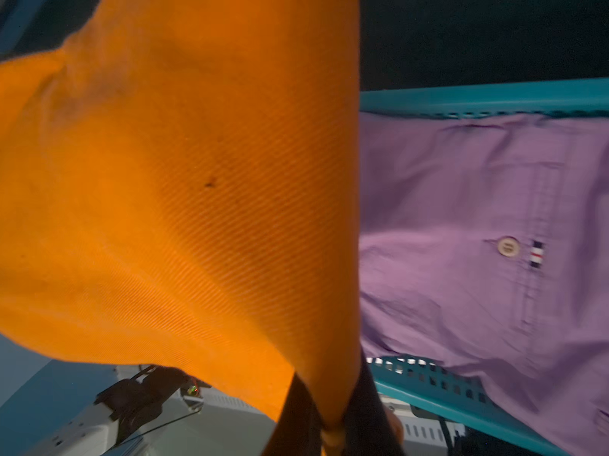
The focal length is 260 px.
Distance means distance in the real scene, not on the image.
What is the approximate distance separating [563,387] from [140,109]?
306mm

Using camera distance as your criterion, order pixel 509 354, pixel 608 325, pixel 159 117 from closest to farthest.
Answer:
1. pixel 159 117
2. pixel 608 325
3. pixel 509 354

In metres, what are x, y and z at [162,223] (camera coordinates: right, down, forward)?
(-0.035, -0.001, 0.066)

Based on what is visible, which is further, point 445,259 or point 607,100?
point 445,259

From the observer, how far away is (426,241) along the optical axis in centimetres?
22.0

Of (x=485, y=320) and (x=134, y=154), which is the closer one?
(x=134, y=154)

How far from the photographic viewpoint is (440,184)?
0.680ft

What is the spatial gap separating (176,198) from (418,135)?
0.202 m

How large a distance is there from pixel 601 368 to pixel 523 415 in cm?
7.0

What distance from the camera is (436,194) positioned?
0.210 meters

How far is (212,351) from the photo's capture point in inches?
4.89

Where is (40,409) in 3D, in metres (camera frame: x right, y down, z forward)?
(-0.619, 0.400, 0.652)

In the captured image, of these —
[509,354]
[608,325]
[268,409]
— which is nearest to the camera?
[268,409]

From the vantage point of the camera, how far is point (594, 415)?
17.8 centimetres

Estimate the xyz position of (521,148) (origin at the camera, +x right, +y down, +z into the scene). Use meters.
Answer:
(0.159, -0.054, 0.176)

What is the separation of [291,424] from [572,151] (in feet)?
0.750

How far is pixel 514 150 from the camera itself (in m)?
0.179

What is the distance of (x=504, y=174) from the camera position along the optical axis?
0.185m

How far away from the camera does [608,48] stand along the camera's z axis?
0.601ft

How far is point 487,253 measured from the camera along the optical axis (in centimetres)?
20.2

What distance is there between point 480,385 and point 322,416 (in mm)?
259

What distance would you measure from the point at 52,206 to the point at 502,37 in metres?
0.337

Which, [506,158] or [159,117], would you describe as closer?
[159,117]
